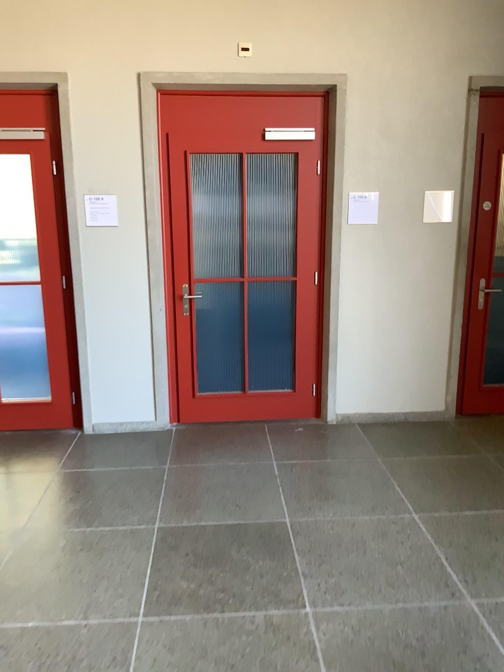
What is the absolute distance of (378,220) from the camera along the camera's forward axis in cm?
399

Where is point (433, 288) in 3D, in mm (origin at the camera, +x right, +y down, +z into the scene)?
(1345, -294, 4129)

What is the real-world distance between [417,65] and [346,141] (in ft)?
2.23

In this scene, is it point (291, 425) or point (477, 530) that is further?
point (291, 425)

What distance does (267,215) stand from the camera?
13.1 feet

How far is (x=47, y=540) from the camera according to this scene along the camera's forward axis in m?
2.79

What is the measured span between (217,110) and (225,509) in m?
2.60

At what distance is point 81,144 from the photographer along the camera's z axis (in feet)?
12.3

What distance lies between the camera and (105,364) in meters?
4.06

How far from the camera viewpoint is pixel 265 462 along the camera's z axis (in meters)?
3.64

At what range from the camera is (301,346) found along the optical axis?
4.18 m

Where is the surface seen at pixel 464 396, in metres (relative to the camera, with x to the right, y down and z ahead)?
(1.66, 0.53, 4.34)

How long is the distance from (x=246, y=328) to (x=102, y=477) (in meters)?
1.48

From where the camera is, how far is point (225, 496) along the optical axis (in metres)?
3.20

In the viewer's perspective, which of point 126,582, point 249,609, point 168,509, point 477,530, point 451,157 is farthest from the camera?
point 451,157

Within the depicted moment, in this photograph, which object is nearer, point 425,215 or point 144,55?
point 144,55

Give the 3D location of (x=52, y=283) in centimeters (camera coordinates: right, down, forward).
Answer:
(-142, -32, 400)

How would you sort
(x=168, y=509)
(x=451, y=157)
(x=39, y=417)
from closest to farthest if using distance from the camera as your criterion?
(x=168, y=509)
(x=451, y=157)
(x=39, y=417)

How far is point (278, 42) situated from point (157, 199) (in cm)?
131

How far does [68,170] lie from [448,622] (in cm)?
341

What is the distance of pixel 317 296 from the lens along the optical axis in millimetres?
4102

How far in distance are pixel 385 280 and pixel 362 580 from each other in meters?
2.23

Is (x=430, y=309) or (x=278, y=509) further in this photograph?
(x=430, y=309)
